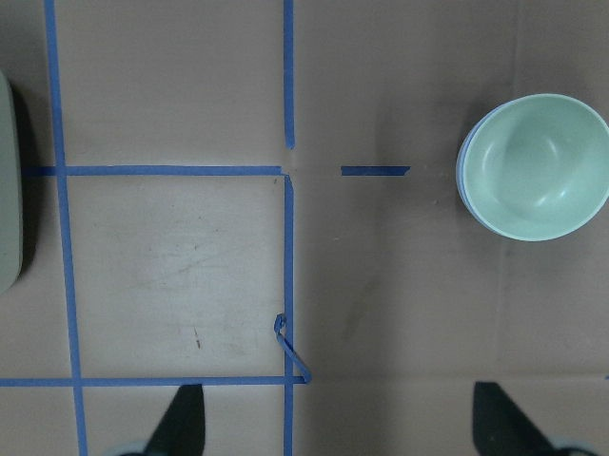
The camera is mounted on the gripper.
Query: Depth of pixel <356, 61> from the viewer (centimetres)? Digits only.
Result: 43.6
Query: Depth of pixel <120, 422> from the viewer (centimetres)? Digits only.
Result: 49.9
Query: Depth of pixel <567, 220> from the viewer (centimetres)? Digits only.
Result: 43.3
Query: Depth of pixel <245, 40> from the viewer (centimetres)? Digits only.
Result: 42.8
